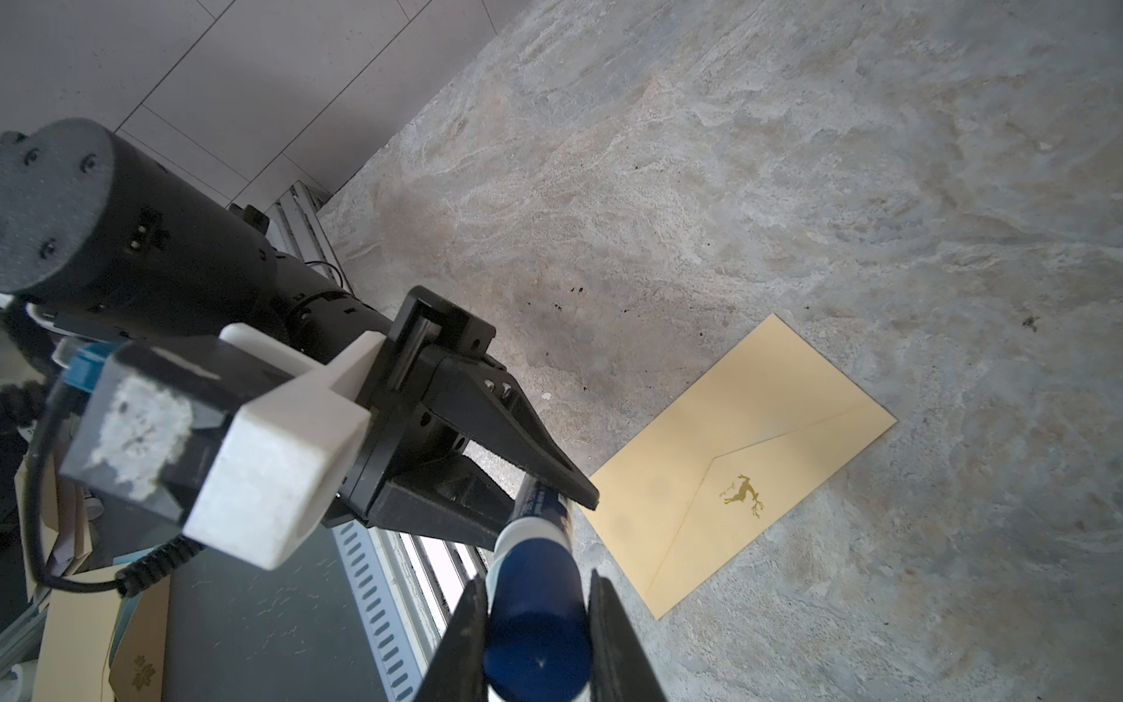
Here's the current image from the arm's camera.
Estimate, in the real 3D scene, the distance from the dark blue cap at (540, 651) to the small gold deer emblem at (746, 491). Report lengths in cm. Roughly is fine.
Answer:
Best guess: 27 cm.
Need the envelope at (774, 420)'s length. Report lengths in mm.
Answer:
219 mm.
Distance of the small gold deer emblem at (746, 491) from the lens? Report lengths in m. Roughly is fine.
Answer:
Maybe 0.30 m.
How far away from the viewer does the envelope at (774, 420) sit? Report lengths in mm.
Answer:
Maybe 305 mm.
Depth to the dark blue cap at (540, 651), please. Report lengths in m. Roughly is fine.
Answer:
Looks like 0.08 m.
